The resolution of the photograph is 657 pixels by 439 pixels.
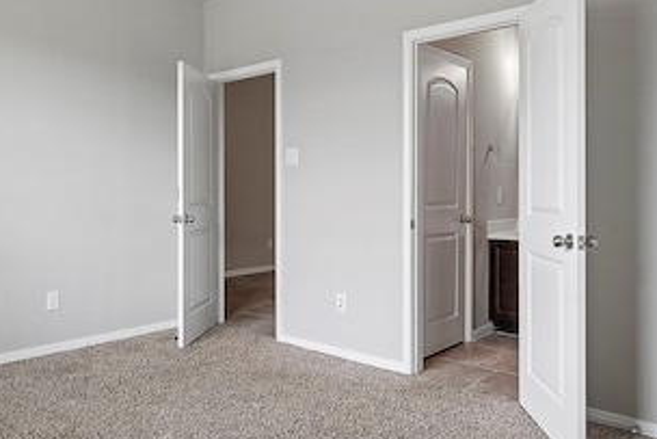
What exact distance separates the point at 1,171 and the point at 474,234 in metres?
3.31

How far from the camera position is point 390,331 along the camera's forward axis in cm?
374

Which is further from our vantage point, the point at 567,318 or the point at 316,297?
the point at 316,297

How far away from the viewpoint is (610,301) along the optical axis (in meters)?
2.83

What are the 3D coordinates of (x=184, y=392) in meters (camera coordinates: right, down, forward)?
(-0.79, 0.92, 3.28)

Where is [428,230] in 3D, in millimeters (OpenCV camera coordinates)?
(659, 53, 3962)

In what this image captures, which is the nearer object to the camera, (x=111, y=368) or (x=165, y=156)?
(x=111, y=368)

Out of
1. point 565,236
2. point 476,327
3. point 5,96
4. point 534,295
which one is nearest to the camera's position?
point 565,236

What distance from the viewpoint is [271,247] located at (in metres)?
7.57

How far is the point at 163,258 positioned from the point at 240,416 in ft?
6.43

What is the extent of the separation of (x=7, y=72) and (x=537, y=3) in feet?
10.4

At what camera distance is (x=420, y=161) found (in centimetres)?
357

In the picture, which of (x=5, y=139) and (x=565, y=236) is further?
(x=5, y=139)

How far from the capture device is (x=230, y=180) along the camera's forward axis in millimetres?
6999

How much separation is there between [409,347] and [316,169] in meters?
1.31

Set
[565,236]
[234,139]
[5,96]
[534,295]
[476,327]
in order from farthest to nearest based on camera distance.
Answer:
[234,139]
[476,327]
[5,96]
[534,295]
[565,236]

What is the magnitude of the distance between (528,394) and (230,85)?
503 cm

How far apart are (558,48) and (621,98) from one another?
0.44 metres

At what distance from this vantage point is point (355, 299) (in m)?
3.90

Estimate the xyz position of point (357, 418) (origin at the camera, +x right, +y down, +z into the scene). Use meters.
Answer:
(0.13, 0.94, 2.96)

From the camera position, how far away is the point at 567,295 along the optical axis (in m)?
2.51

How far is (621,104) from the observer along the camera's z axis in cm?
273

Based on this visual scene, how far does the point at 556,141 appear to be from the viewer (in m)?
2.60
